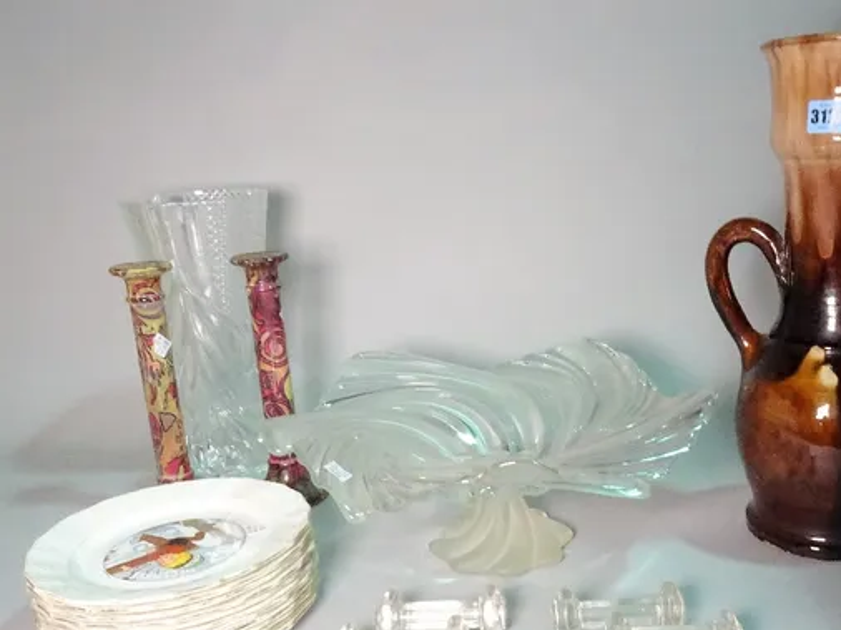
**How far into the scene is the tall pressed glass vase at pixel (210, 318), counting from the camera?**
approximately 1.30 m

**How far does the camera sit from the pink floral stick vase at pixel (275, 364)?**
approximately 1.25 m

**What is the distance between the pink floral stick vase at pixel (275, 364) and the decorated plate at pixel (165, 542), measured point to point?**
approximately 0.22 m

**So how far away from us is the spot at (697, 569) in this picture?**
approximately 1.13 m

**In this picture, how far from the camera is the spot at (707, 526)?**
approximately 1.21 m

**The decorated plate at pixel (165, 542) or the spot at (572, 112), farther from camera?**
the spot at (572, 112)

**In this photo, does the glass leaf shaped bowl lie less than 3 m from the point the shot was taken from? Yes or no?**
yes

